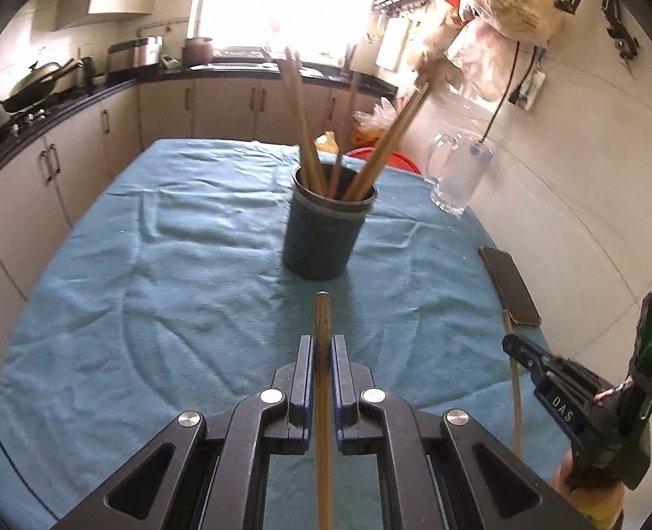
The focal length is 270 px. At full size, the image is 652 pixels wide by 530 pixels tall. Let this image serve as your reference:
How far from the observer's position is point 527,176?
0.47 m

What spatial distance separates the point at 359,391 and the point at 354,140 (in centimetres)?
131.5

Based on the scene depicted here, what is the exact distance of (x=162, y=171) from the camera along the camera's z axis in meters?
0.38

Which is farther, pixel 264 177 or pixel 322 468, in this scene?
pixel 264 177

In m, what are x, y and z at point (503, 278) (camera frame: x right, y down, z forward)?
(0.292, 0.019, 0.371)

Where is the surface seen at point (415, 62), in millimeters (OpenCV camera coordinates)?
(349, -791, 782)

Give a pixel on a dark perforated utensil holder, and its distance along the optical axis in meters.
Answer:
(322, 233), 0.243 meters

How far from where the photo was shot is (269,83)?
3.705ft

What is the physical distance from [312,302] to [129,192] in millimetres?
330

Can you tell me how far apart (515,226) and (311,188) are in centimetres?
53.3

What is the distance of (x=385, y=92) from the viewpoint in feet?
3.92

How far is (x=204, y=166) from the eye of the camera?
40.9 centimetres

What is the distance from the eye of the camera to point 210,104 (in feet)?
3.81

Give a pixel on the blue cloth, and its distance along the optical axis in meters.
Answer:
[150,288], 0.230 meters

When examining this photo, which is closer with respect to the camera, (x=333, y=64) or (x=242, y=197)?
(x=242, y=197)

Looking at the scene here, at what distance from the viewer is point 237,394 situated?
0.19 metres

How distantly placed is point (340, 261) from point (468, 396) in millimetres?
200

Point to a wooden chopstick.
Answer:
(324,401)

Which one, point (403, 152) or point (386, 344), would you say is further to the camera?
point (403, 152)

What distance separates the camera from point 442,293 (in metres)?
0.32
